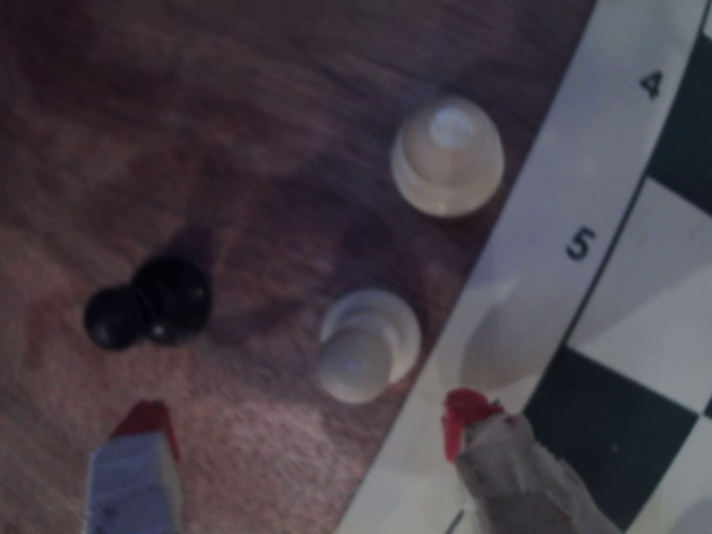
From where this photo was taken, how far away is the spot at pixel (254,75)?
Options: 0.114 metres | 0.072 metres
0.114 metres
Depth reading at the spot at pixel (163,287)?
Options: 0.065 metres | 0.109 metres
0.109 metres
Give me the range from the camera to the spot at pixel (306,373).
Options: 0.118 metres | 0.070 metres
0.118 metres
